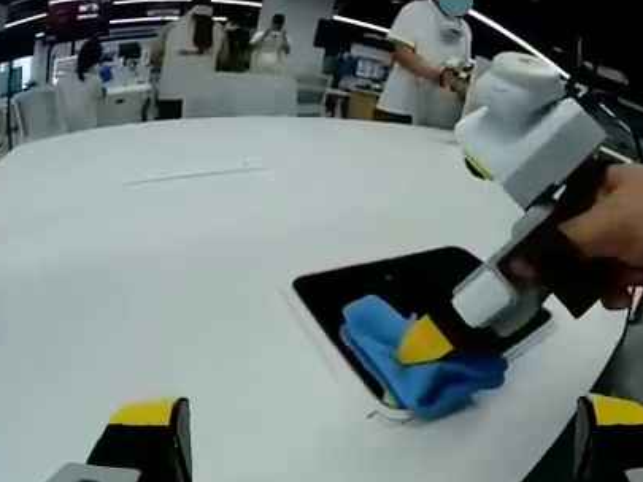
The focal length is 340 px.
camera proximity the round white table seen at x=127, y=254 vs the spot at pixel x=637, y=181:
The spot at pixel x=637, y=181.
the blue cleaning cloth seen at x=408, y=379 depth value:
192 millimetres.
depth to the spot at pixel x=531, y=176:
137 millimetres.
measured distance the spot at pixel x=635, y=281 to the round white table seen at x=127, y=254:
437 millimetres.
